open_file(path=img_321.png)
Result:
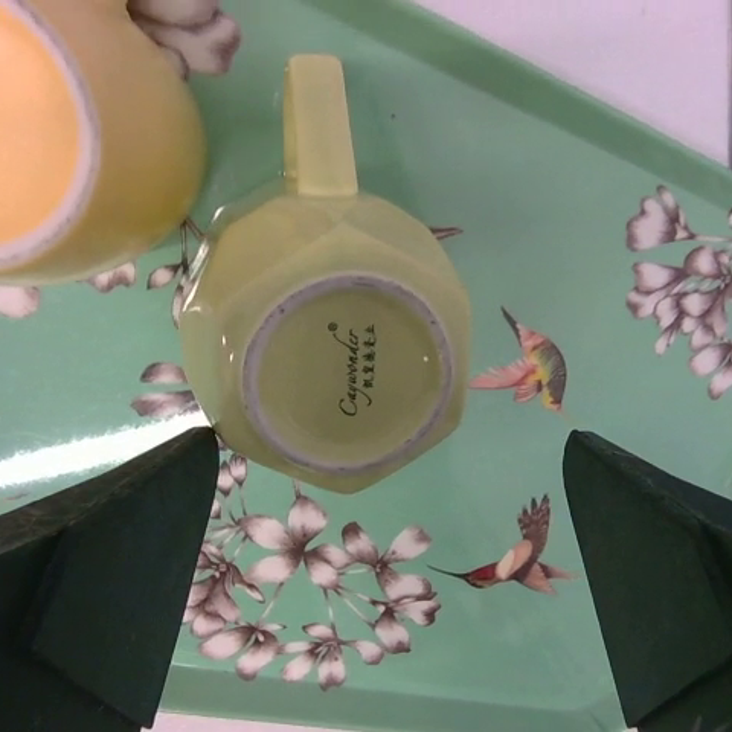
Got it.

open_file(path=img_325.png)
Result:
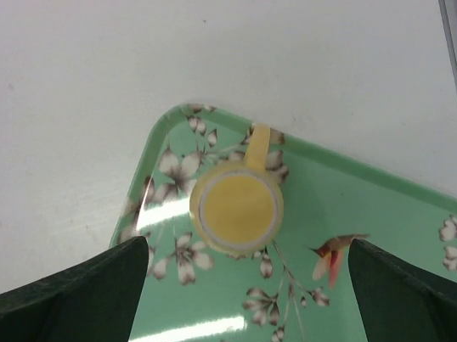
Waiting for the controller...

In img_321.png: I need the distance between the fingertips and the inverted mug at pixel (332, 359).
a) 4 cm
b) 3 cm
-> b
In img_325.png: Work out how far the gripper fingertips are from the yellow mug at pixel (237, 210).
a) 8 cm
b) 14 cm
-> a
